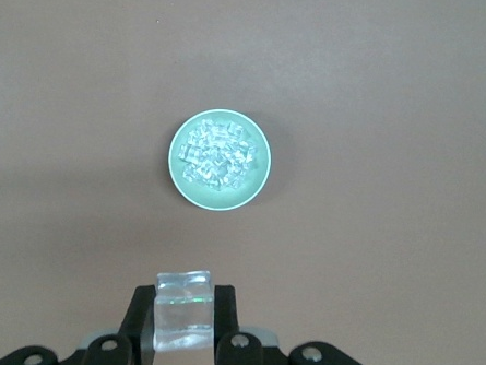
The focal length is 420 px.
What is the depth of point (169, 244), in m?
0.624
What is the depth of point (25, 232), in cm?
62.2
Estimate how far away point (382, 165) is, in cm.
61.2
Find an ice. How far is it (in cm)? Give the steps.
Pixel: (217, 156)
Opposite edges: (184, 143), (251, 163)
Size in pixels = √((251 - 184)² + (163 - 143)²) = 70 px
Actual size ≈ 9.6 cm
Depth = focal length × actual size / size in pixels = 420 × 9.6 / 70 = 57.6 cm
